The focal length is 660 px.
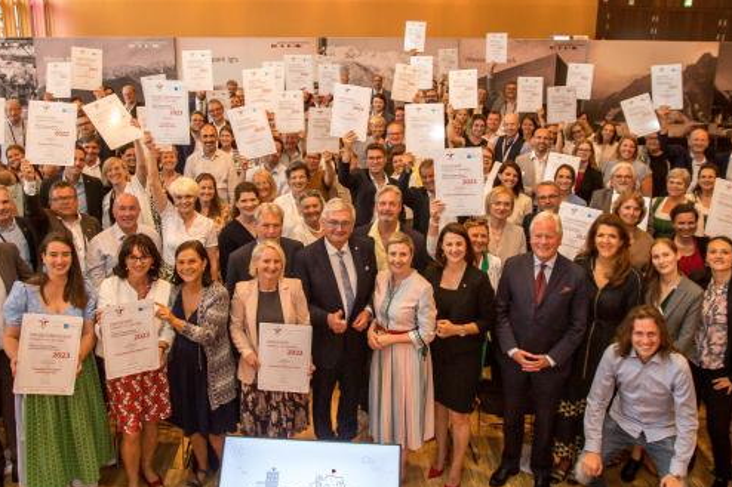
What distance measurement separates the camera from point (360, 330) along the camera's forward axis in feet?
12.3

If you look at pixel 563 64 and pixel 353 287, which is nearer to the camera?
pixel 353 287

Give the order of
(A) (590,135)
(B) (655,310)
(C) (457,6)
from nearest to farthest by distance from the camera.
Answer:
1. (B) (655,310)
2. (A) (590,135)
3. (C) (457,6)

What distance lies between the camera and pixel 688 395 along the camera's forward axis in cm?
330

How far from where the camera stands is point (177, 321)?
3.48m

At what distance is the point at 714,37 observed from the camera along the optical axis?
33.8 ft

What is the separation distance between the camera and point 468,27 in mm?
12036

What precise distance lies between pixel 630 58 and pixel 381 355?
764 centimetres

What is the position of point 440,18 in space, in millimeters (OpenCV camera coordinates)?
(1347, -4054, 11926)

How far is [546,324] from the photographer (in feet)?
11.9

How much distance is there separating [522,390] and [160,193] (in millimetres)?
2820

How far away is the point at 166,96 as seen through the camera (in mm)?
5412

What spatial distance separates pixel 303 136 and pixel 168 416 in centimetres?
353

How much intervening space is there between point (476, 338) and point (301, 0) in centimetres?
955

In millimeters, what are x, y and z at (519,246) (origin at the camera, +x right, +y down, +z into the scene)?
(1027, 20, 4434)

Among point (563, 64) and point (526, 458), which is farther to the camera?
point (563, 64)

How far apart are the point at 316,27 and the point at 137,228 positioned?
860 cm

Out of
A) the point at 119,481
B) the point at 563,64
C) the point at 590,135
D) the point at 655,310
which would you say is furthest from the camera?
the point at 563,64

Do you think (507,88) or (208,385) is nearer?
(208,385)

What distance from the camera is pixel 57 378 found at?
3.36m

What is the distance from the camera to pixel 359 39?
9847 mm

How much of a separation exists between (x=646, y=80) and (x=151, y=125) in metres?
7.26

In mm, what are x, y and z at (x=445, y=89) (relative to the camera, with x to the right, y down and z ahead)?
(1069, -2078, 8932)
